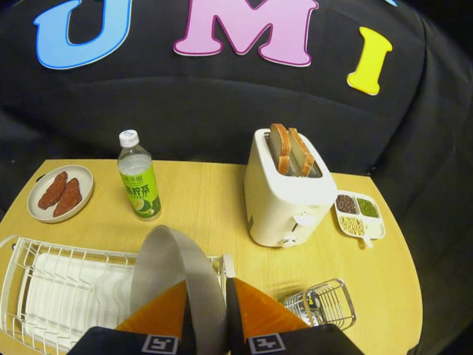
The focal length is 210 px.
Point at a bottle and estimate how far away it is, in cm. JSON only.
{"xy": [137, 174], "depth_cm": 32.0}
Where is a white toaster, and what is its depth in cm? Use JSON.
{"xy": [286, 205], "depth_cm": 28.9}
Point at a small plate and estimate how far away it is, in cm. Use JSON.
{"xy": [62, 193], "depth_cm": 42.7}
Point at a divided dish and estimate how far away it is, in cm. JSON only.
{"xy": [361, 213], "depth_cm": 44.4}
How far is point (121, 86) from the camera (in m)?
0.42
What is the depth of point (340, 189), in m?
0.54
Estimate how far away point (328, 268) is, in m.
0.36
